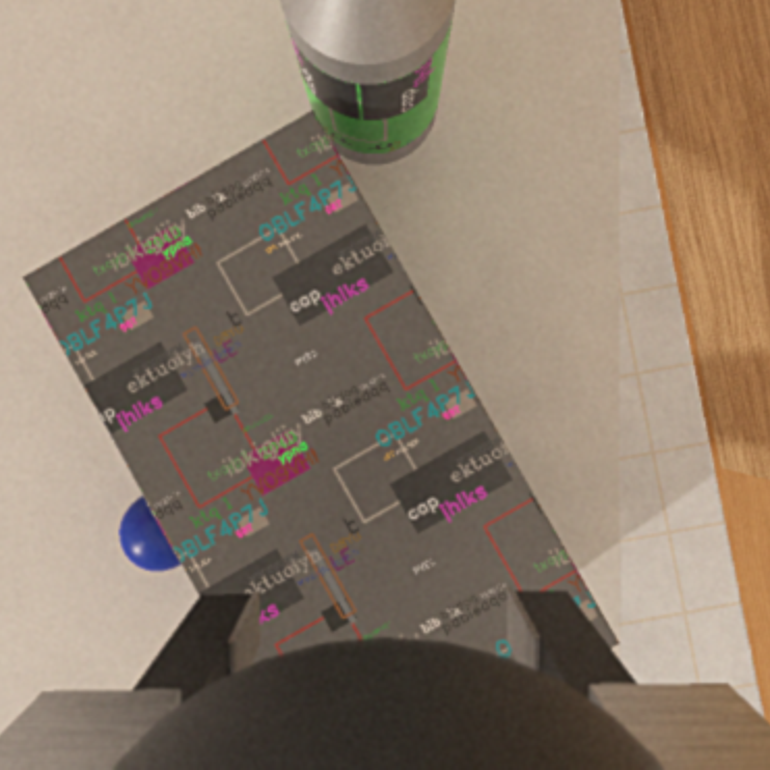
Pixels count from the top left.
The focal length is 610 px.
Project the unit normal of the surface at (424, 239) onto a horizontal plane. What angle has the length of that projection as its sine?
~0 degrees.
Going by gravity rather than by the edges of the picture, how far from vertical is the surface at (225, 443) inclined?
~90 degrees.
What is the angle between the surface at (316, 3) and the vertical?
~34 degrees.
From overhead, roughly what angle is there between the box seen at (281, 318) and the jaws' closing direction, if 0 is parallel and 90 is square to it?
~61 degrees.
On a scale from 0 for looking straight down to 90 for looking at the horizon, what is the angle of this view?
~1 degree.
